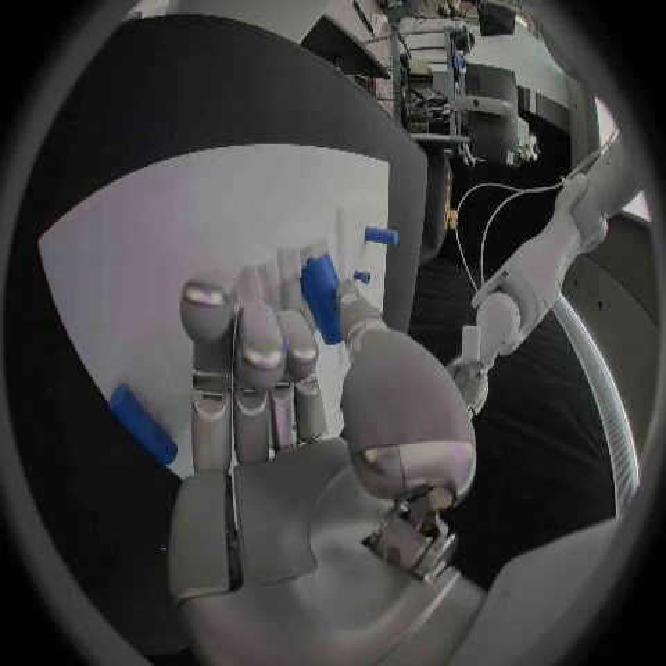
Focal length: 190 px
Find the distance between the upright blue block @ column 321, row 296 and the camera.
~151 millimetres
From the camera's point of view, which is nearer: the small blue peg @ column 380, row 236 or the spot at pixel column 305, row 124?
The spot at pixel column 305, row 124
The spot at pixel column 240, row 233 vs the spot at pixel column 455, row 326: is the first one farther from the camera?
No
Judging from the image, how far is the small blue peg @ column 380, row 236 from the upright blue block @ column 321, row 296?
~121 millimetres
Check the photo: how much farther is the spot at pixel column 430, row 312 than the spot at pixel column 397, row 208?
~1214 millimetres
How far does the spot at pixel column 430, row 174 lie from the point of view of this shot?
~1010 millimetres
Looking at this photo, what's the depth of the spot at pixel column 428, row 297?
~1737 millimetres
